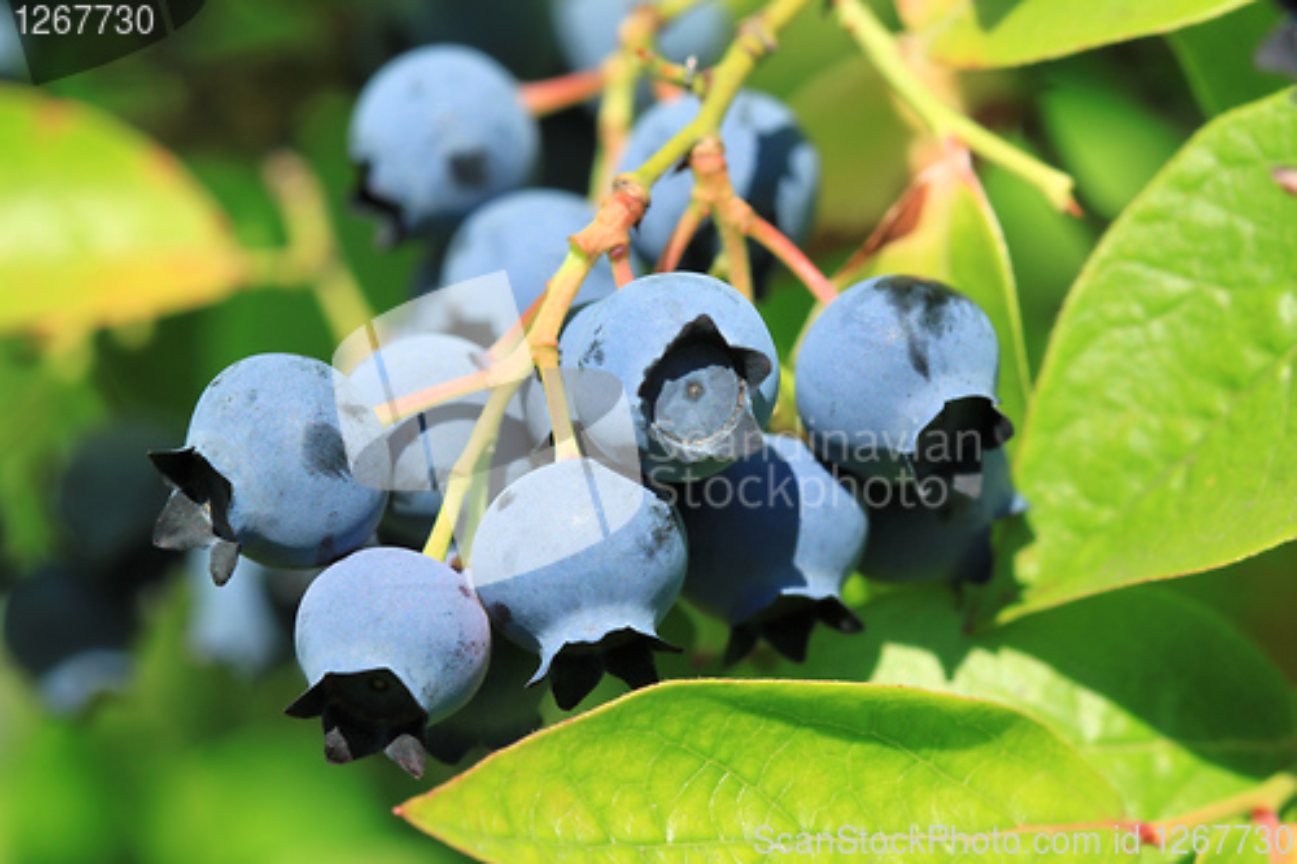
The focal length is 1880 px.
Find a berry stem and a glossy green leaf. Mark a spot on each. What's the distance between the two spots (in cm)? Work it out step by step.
Berry stem: at (468, 470), depth ≈ 12.5 cm
Glossy green leaf: at (761, 774), depth ≈ 12.6 cm
Difference across the image ≈ 2.8 cm
Depth difference = 12.6 − 12.5 = 0.1 cm
Straight-line distance = √(difference across the image² + depth difference²) = √(2.8² + 0.1²) = 2.8 cm
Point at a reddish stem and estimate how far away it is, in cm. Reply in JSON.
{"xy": [792, 258], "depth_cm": 13.8}
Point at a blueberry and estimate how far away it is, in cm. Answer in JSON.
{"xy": [579, 574], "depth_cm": 11.7}
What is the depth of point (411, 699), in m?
0.12
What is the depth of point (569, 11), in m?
0.18
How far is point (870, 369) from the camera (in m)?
0.13
